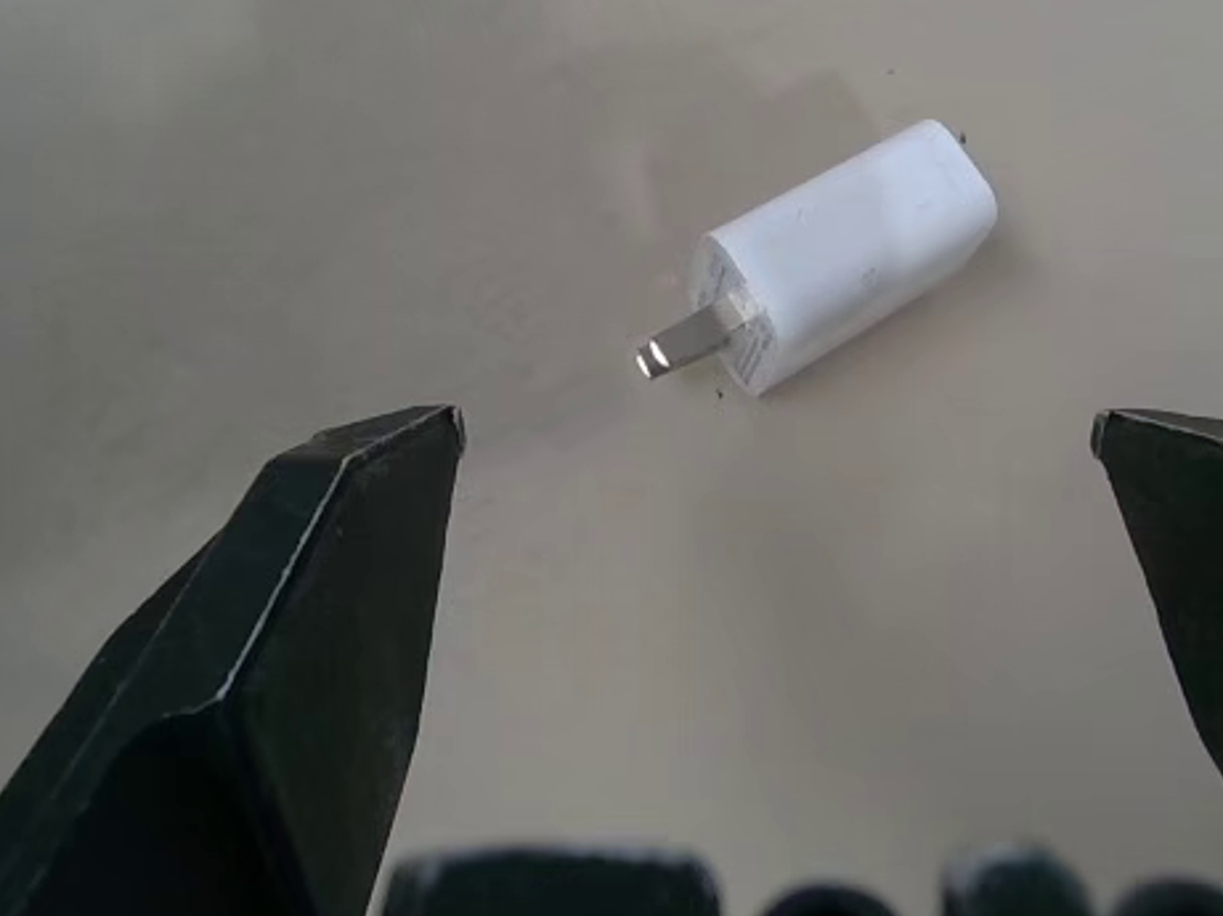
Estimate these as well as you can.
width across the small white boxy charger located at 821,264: 2.8 cm
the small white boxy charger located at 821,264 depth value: 17.2 cm
